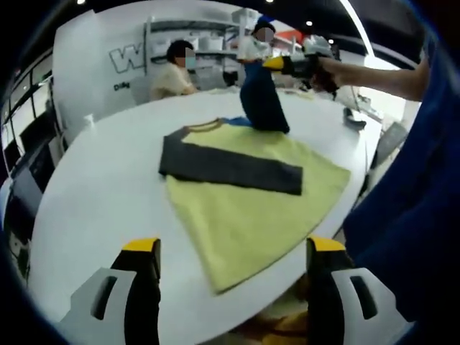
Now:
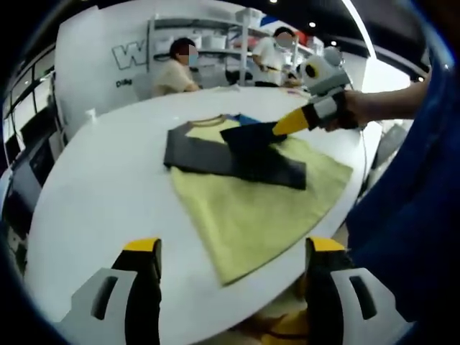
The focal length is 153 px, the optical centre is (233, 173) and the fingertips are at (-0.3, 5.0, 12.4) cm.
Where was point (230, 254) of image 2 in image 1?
[224, 262]
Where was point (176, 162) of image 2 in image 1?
[171, 170]
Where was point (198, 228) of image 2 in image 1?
[192, 237]
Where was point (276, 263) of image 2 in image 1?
[270, 271]
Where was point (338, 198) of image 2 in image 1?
[336, 202]
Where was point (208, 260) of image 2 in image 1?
[201, 269]
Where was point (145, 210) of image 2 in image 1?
[141, 218]
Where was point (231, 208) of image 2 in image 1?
[225, 216]
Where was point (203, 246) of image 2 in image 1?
[196, 254]
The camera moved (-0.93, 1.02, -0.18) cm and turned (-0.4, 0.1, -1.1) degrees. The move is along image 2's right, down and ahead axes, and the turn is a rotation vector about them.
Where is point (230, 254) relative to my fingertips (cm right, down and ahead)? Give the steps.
Same point in image 1: (224, 262)
Lens distortion: too large to triangulate
Estimated depth ≈ 16.5 cm
Right of the camera ≈ -0.3 cm
Down from the camera ≈ 9.6 cm
From the fingertips = (right, down, depth) - fingertips = (-0.3, 9.6, 16.5) - (-0.3, 5.0, 12.4) = (0.0, 4.6, 4.1) cm
Would closing now pinch that exact spot? no
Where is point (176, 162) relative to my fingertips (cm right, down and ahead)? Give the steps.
Same point in image 1: (171, 170)
Lens distortion: small
Without the rotation = (171, 170) rotated by (0.4, -0.1, 1.1) degrees = (171, 168)
Disparity in y = 168 - 162 = 6 px, too small to triangulate
Estimated depth ≈ 27.9 cm
Right of the camera ≈ -11.0 cm
Down from the camera ≈ -2.0 cm
From the fingertips = (right, down, depth) - fingertips = (-11.0, -2.0, 27.9) - (-0.3, 5.0, 12.4) = (-10.7, -7.0, 15.5) cm
Would closing now pinch that exact spot? no
